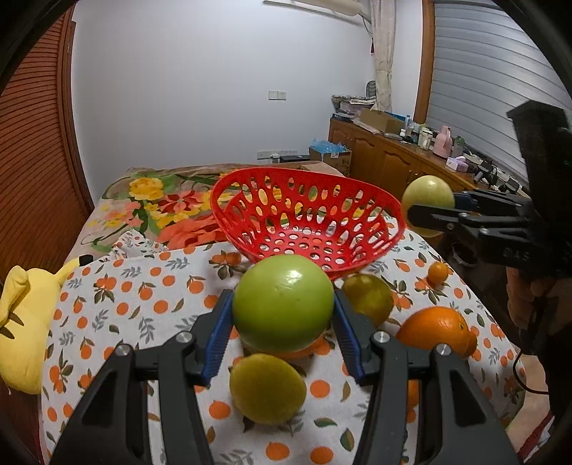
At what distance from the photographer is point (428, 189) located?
146 mm

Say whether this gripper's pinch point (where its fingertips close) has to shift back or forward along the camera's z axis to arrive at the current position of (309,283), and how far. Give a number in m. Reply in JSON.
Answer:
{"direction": "back", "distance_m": 0.033}

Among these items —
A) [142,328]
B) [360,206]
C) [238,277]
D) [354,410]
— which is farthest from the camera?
[360,206]

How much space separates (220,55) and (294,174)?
1820mm

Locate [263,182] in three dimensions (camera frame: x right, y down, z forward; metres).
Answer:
(-0.033, -0.091, 0.353)

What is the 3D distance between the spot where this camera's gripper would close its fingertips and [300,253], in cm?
20.6

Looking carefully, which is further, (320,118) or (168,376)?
(320,118)

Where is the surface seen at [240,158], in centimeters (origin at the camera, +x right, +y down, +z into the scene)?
(-42.8, -78.1, 204.5)

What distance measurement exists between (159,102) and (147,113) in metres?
0.146

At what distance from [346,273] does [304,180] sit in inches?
8.53

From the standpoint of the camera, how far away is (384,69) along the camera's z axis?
1421mm

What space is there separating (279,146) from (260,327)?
222.7 centimetres

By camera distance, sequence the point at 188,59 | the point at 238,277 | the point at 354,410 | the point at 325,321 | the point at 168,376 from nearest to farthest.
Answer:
the point at 168,376
the point at 325,321
the point at 354,410
the point at 238,277
the point at 188,59

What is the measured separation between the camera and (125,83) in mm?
1142

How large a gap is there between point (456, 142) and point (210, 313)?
1.763 metres

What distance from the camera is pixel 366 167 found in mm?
1706

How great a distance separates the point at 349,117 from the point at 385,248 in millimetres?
2002

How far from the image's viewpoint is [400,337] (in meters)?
0.181

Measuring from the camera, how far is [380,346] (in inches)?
2.74

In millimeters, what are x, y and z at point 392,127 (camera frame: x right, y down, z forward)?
(868, -877, 1432)

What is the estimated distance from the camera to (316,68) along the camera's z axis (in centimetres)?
164.4

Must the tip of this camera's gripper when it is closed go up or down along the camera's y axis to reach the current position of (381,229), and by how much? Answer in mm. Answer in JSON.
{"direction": "up", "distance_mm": 46}

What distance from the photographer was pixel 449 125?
1.217m

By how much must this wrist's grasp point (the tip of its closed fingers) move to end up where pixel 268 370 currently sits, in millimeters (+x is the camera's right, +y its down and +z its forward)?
(-12, 67, 15)

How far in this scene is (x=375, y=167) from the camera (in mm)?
1602

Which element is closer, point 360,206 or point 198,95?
point 360,206

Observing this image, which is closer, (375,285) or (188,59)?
(375,285)
